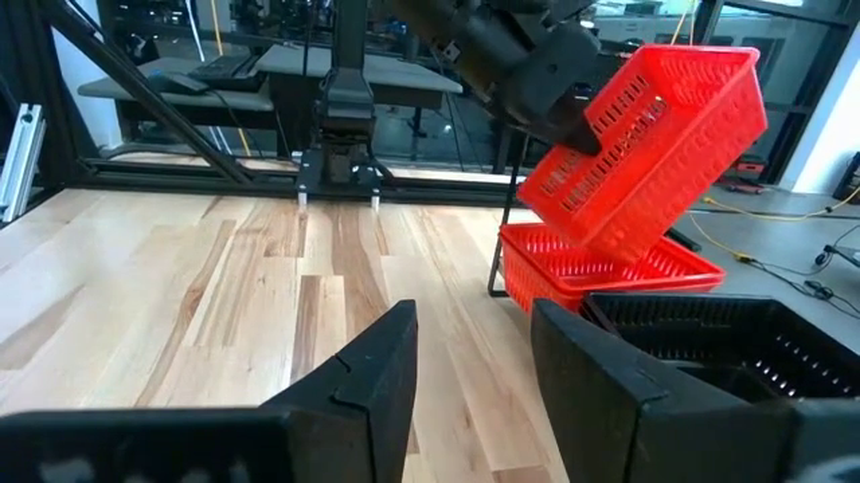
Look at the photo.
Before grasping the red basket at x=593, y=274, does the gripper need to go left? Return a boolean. false
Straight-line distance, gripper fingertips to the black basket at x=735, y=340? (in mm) 294 millimeters
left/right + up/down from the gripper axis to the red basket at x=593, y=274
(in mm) right: 140 millimeters / down: 122 millimeters
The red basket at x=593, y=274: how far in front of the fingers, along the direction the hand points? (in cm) 29.0 centimeters
